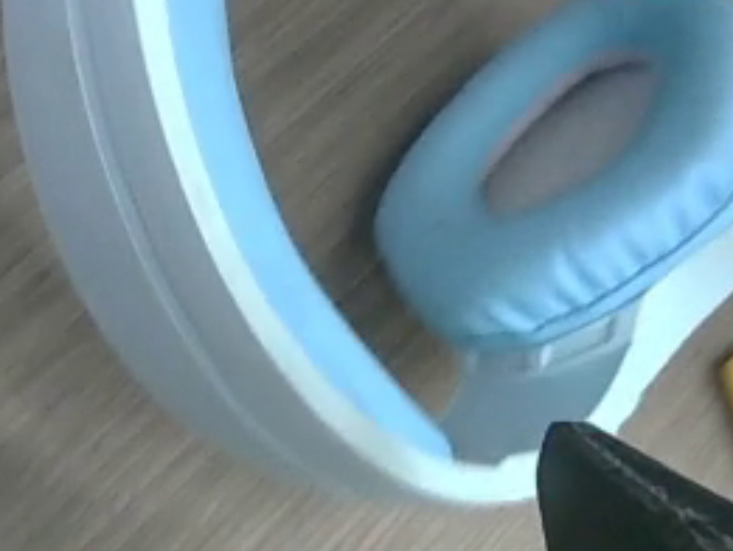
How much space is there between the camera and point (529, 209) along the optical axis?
0.264m

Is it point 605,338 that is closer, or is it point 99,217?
point 99,217

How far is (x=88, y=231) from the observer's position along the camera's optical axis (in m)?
0.170

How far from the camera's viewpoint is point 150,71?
15.1cm

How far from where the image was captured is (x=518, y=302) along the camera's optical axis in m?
0.250

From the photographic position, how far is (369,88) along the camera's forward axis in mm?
327

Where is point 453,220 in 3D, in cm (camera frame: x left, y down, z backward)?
(-2.1, -1.3, -27.3)

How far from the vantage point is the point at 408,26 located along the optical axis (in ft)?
1.102

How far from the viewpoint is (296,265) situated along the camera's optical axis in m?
0.177

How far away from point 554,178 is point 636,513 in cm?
16.1

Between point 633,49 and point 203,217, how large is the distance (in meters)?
0.160

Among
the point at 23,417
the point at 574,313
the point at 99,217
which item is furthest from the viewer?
the point at 23,417

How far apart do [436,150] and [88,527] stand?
0.132 m

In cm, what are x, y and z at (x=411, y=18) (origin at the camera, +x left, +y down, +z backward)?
(-1.3, -7.7, -33.7)

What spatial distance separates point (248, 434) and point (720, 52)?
0.484ft

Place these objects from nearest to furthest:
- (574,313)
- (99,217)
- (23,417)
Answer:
(99,217), (574,313), (23,417)

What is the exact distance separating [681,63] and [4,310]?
6.93 inches

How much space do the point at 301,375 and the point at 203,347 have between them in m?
0.016

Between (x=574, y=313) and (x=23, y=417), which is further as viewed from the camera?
(x=23, y=417)

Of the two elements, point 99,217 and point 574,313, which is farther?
point 574,313

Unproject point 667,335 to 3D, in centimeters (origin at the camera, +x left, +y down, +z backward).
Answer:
(-6.6, 1.4, -25.1)

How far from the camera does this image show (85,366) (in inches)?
11.05

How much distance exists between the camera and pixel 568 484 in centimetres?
14.0
